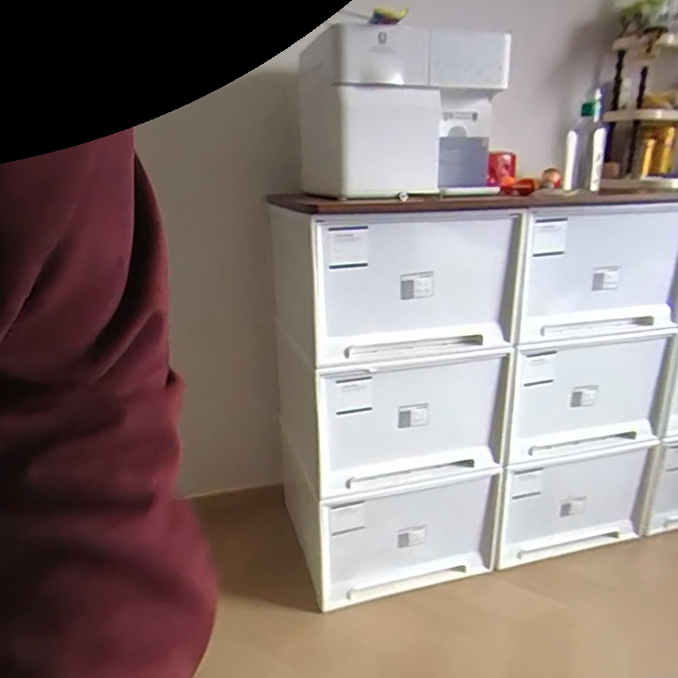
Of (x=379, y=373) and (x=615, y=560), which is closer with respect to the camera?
(x=379, y=373)

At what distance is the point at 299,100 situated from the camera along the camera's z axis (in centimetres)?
121.2

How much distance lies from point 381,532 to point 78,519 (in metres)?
1.029

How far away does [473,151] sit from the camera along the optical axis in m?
1.156

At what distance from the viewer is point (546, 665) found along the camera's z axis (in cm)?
113.3

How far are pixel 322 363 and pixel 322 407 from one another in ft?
0.282

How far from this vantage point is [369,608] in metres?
1.236

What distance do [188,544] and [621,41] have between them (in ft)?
5.677

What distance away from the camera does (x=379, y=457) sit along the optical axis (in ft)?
3.697

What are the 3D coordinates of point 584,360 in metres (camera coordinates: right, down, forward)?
(0.549, 0.047, 1.207)

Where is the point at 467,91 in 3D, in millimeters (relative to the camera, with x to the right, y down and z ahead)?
(267, -514, 1121)

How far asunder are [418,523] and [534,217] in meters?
0.705

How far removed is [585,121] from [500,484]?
817 millimetres

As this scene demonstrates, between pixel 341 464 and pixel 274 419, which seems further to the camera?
pixel 274 419

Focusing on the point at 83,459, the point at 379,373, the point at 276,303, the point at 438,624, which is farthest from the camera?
the point at 276,303

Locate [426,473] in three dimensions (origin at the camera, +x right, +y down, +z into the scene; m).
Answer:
(0.192, 0.296, 1.188)

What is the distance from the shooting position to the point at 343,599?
1206 millimetres

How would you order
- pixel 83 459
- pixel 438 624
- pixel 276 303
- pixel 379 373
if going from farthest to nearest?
pixel 276 303, pixel 438 624, pixel 379 373, pixel 83 459

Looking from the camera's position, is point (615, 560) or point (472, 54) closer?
point (472, 54)

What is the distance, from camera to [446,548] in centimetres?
125.1

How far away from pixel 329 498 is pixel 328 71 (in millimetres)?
849

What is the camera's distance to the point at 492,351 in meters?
1.133

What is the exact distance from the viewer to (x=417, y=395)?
3.611ft
